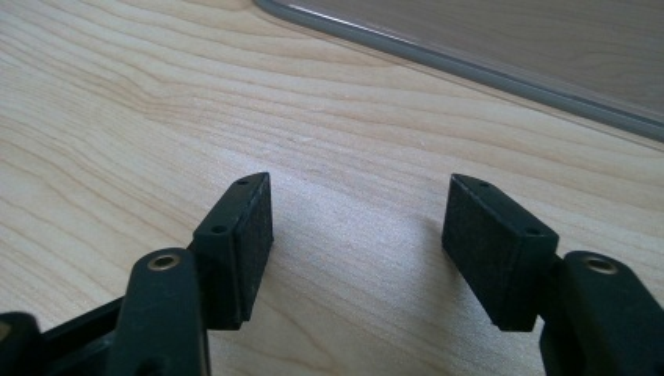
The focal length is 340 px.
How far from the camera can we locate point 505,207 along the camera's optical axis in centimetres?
7.6

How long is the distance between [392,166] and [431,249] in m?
0.032

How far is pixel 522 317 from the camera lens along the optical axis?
0.071 metres

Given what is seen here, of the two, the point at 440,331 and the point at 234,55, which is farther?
the point at 234,55

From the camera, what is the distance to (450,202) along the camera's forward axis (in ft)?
0.303

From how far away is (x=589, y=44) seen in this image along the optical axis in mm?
149

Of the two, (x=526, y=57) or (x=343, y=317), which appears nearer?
(x=343, y=317)

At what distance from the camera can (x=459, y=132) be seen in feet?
0.419

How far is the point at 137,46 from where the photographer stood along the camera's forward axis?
0.152 meters

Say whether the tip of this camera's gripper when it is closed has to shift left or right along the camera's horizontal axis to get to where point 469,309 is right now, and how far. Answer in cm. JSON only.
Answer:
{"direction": "right", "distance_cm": 3.1}

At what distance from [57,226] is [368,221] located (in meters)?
0.101

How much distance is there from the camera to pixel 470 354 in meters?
0.092

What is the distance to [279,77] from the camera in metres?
0.142

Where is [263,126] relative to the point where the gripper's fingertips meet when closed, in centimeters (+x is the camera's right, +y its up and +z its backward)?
(-3.4, 3.2, -1.7)

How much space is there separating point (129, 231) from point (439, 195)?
0.102 m

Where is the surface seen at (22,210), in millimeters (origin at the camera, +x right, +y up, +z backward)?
(-102, -7, -112)

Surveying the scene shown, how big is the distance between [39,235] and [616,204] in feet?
0.620

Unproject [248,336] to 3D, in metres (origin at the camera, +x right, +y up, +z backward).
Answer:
(-0.023, -0.041, -0.094)

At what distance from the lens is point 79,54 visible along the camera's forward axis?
0.149 m

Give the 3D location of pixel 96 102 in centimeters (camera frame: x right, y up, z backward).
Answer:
(-9.4, 3.5, -13.5)

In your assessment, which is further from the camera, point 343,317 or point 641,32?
point 641,32

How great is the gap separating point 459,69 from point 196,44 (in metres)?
0.116

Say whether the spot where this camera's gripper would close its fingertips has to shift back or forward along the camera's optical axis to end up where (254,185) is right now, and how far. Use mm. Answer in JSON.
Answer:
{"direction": "back", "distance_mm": 25}

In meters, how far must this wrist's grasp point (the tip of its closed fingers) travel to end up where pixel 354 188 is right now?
0.009
